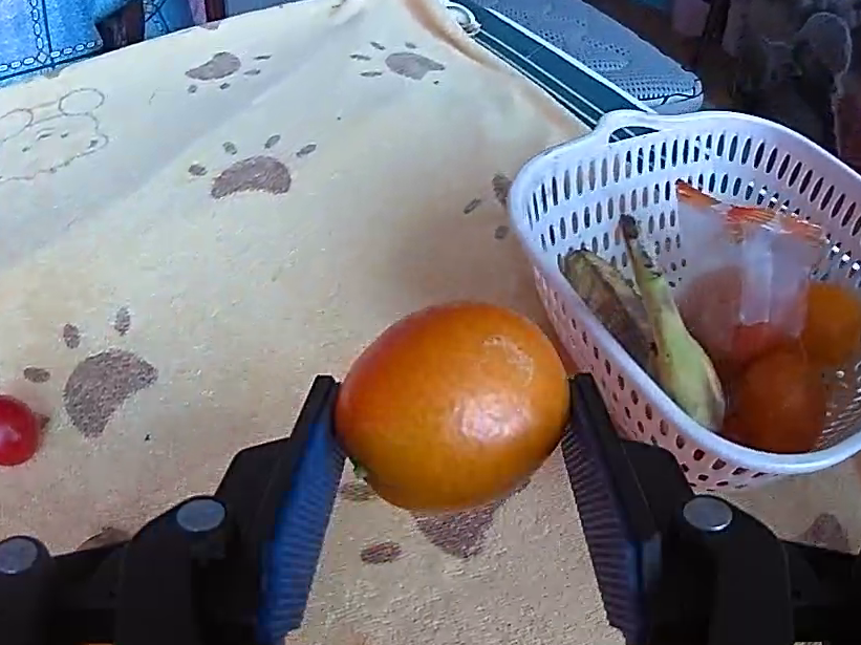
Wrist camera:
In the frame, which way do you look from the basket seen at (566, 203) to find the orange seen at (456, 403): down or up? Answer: down
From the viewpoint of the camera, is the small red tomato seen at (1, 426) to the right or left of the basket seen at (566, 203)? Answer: left
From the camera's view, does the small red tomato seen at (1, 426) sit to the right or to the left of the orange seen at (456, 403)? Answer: left
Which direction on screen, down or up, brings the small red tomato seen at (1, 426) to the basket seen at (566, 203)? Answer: up
